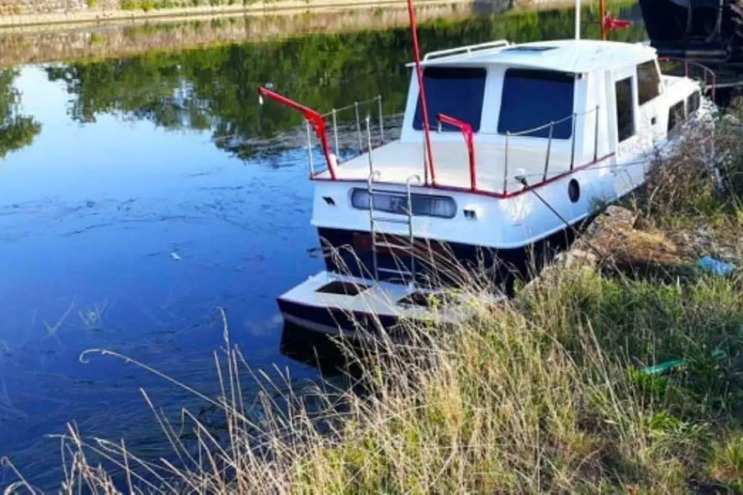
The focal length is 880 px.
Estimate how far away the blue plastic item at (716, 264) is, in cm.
673.8
